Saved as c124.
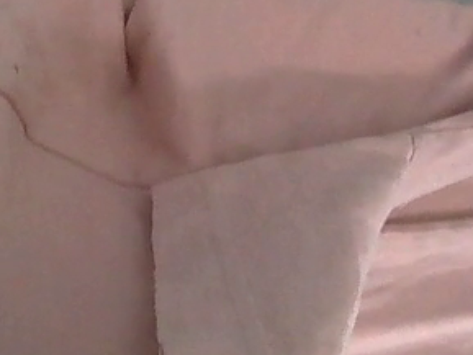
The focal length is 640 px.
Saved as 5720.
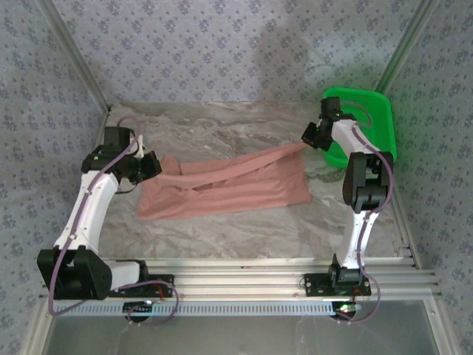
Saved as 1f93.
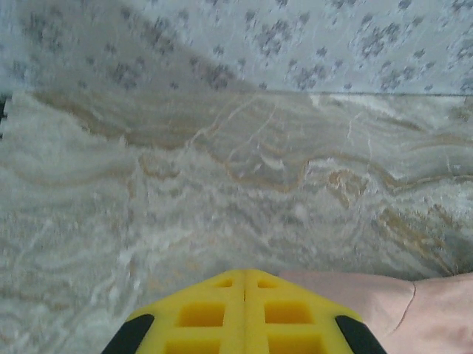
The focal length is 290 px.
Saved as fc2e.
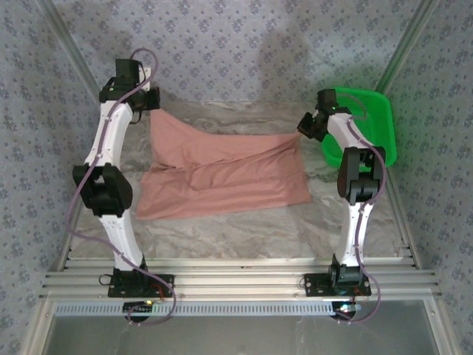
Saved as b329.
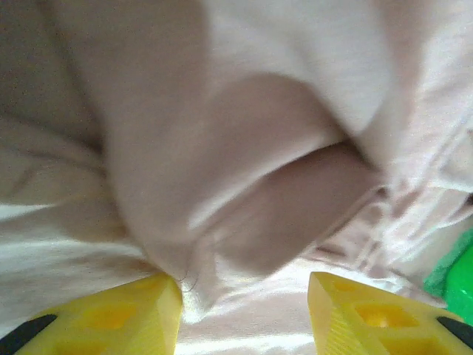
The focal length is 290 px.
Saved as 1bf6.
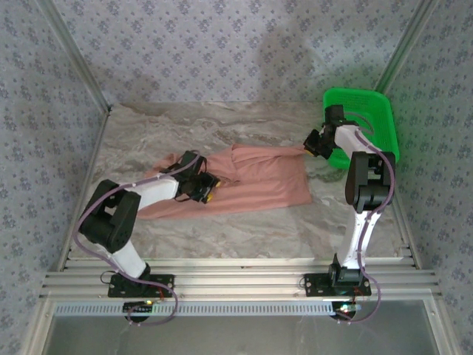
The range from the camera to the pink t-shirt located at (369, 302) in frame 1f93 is 30.0 cm.
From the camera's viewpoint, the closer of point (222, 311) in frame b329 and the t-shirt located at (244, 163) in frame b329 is the t-shirt located at (244, 163) in frame b329.
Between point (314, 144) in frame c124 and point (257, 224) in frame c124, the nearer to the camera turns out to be point (257, 224) in frame c124.
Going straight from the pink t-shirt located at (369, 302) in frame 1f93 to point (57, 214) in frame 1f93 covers 35.7 cm.
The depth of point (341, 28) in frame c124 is 32.6 cm.
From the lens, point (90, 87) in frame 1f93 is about 37.2 cm away.
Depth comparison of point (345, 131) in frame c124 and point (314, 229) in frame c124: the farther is point (345, 131) in frame c124.
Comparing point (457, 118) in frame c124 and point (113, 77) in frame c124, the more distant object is point (457, 118) in frame c124.
